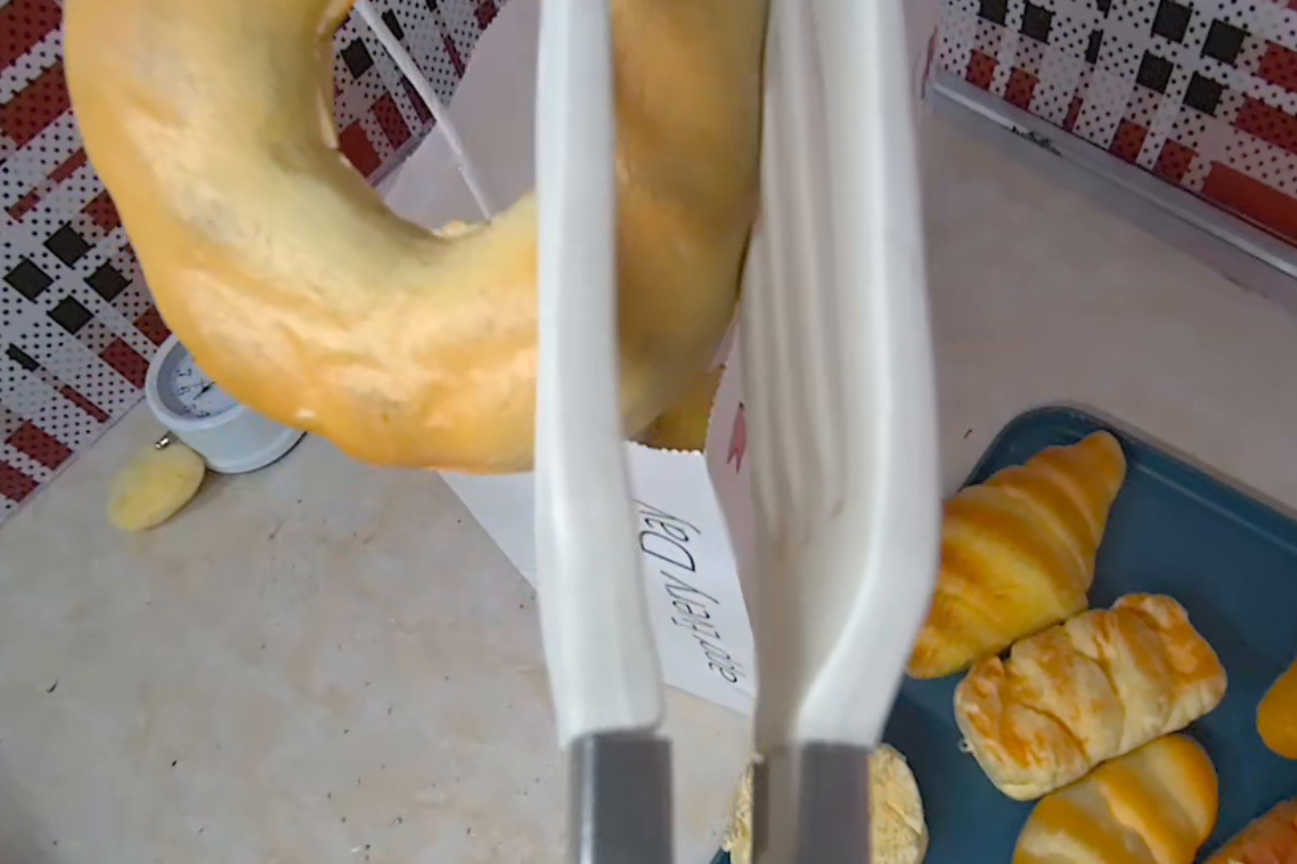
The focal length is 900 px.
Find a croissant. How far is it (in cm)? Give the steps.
Position in the image: (1026, 520)
Edges: (976, 484), (1047, 625)
Span in pixels = sqrt((1047 - 976)^2 + (625 - 484)^2) = 158 px
Physical span: about 7.1 cm
Depth = focal length * physical span / span in pixels = 900 * 7.1 / 158 = 40.4 cm
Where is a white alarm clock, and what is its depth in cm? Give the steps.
Position in the image: (202, 420)
Edges: (149, 371), (273, 462)
Span in pixels = sqrt((273 - 149)^2 + (462 - 371)^2) = 154 px
Physical span: about 8.7 cm
Depth = focal length * physical span / span in pixels = 900 * 8.7 / 154 = 50.8 cm
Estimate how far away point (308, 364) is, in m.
0.128
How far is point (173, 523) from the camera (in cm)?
55.6
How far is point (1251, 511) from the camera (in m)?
0.445
